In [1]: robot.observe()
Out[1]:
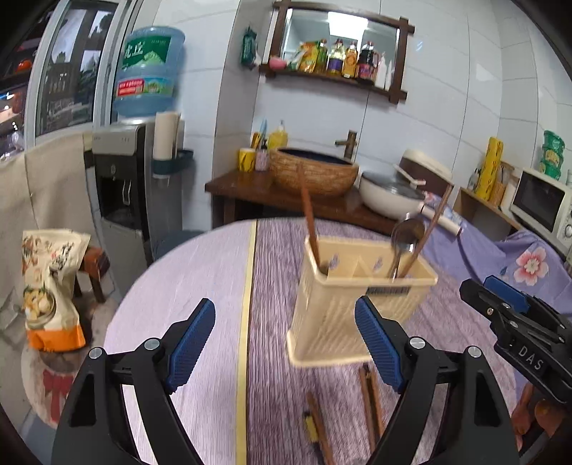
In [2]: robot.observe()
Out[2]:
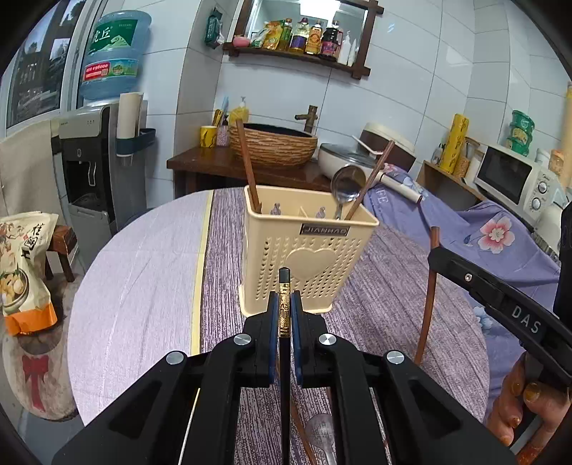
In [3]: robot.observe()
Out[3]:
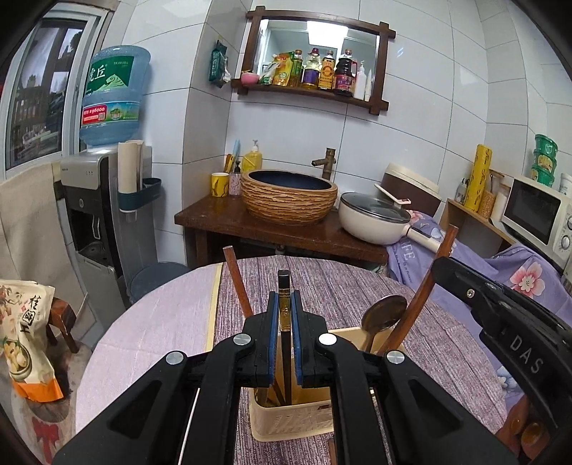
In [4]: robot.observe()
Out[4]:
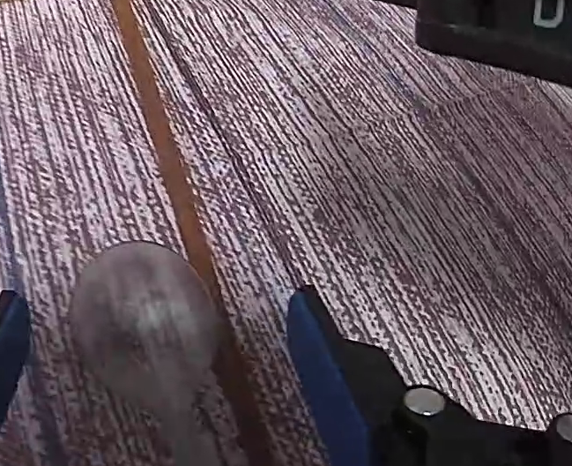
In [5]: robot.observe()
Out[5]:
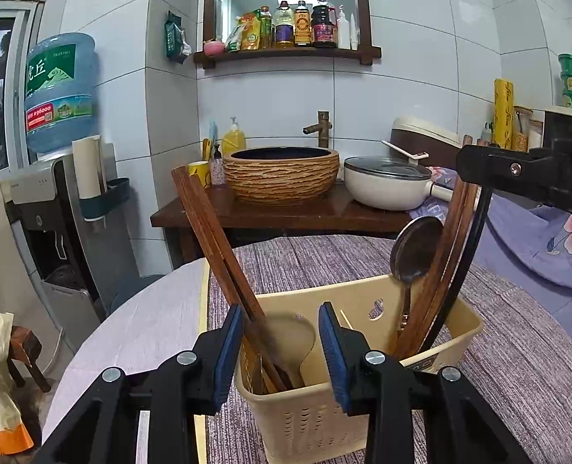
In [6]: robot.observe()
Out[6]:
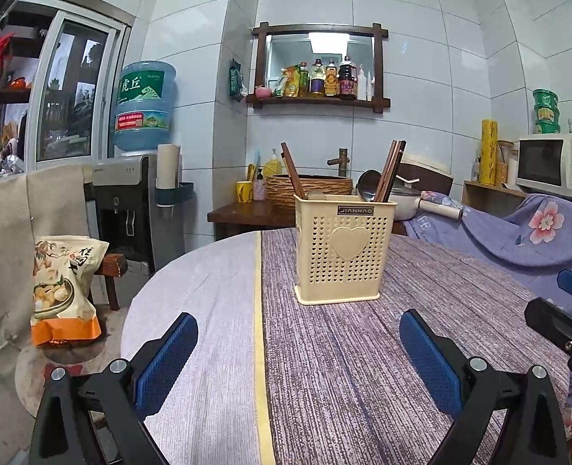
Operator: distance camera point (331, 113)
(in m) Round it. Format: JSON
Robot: {"answer_m": 1.24}
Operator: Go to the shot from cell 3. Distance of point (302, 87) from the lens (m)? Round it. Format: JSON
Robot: {"answer_m": 0.83}
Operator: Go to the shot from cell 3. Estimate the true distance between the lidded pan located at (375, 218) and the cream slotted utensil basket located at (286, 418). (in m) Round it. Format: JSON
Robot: {"answer_m": 0.65}
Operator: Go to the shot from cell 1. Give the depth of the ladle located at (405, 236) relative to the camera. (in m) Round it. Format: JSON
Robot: {"answer_m": 0.23}
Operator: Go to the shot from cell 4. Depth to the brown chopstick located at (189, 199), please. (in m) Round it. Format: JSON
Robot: {"answer_m": 0.16}
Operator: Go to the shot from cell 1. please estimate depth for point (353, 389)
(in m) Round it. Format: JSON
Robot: {"answer_m": 0.22}
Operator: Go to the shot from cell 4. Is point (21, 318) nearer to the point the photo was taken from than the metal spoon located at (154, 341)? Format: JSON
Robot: {"answer": true}
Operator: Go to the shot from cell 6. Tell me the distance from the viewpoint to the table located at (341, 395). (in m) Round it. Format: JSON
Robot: {"answer_m": 0.20}
